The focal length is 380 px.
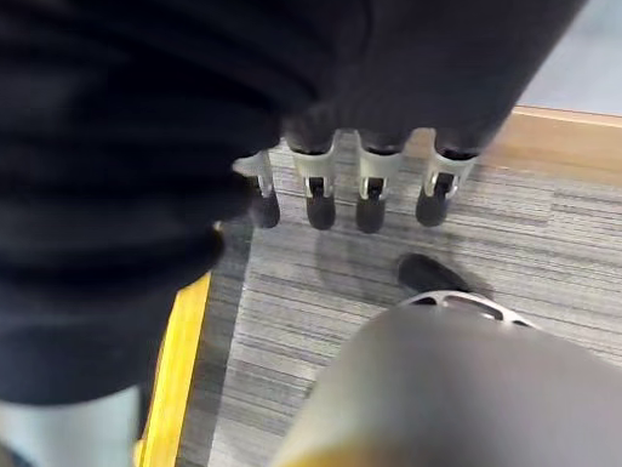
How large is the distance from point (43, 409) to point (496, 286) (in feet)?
1.82

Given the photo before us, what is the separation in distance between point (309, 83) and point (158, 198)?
0.04m

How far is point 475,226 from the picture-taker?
0.53 m

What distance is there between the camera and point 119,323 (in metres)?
0.07

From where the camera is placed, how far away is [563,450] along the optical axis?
9.1 cm

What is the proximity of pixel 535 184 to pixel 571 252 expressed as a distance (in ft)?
0.33

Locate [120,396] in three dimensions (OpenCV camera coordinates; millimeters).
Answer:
(-39, 33, 77)

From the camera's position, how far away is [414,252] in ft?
1.83

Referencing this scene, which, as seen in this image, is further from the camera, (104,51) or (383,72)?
(383,72)

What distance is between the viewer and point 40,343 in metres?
0.06

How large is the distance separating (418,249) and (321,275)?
15.8 cm

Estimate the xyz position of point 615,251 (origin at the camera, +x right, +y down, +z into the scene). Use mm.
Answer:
(386, 23, 471)

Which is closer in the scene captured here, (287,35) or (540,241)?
(287,35)

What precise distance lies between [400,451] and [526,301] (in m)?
0.51

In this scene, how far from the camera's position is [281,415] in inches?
25.12

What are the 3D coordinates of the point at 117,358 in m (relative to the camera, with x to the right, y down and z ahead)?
(-0.036, 0.024, 0.071)

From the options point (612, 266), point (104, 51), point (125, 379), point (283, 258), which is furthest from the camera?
point (283, 258)

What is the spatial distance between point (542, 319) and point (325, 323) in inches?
12.32

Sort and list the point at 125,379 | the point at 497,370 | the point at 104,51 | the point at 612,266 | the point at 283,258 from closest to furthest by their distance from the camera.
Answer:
the point at 104,51, the point at 125,379, the point at 497,370, the point at 612,266, the point at 283,258

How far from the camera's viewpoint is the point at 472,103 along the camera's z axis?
92mm

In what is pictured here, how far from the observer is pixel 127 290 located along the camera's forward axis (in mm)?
64

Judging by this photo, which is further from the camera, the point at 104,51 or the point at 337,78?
the point at 337,78

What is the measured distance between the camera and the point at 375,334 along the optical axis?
138 mm
